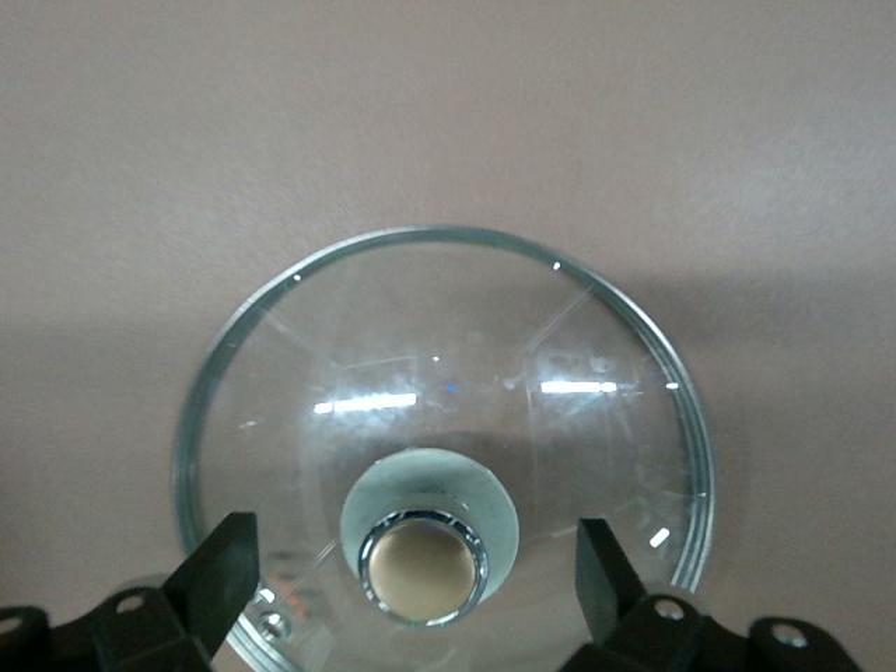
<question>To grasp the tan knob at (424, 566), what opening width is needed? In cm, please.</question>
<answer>3.6 cm.</answer>
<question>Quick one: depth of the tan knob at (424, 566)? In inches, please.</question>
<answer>7.1 in.</answer>
